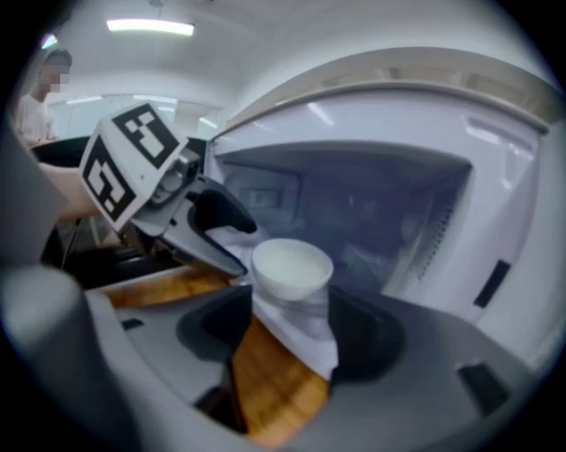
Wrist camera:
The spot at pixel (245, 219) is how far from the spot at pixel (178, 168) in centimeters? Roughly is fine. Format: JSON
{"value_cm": 11}
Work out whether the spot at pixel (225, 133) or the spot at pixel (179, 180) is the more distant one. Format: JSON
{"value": "spot at pixel (225, 133)"}
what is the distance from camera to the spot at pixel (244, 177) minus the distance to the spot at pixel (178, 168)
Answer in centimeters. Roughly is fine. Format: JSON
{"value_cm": 17}
